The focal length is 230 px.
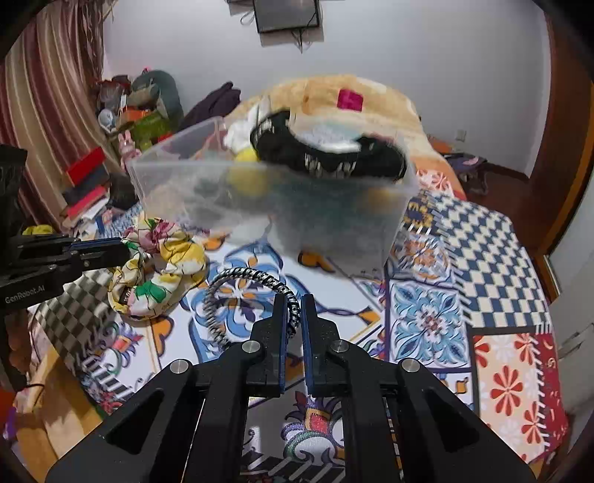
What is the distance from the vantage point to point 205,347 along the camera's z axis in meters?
0.13

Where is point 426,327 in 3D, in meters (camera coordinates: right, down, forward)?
(0.093, 0.055, 0.130)

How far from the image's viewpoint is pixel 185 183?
0.18 metres

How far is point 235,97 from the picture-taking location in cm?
86.4

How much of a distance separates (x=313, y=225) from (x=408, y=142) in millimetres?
567

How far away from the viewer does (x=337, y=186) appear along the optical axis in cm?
13.2

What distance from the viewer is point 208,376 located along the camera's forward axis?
6.4 centimetres

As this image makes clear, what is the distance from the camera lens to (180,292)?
0.520 ft

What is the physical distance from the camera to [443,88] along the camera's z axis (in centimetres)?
103.3

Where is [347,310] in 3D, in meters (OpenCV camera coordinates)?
(0.038, 0.042, 0.145)

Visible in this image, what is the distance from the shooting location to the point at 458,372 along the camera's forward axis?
0.10 m

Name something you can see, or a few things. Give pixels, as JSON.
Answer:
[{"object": "floral scrunchie", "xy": [160, 260]}, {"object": "black-and-white hair tie", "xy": [254, 275]}]

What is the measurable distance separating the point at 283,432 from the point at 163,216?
0.23 metres

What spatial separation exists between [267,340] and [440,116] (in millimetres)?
1849

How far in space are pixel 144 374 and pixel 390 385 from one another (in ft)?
0.47

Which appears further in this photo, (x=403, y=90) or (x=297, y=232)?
(x=403, y=90)

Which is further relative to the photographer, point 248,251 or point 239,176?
point 248,251

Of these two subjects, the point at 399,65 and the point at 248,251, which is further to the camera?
the point at 399,65
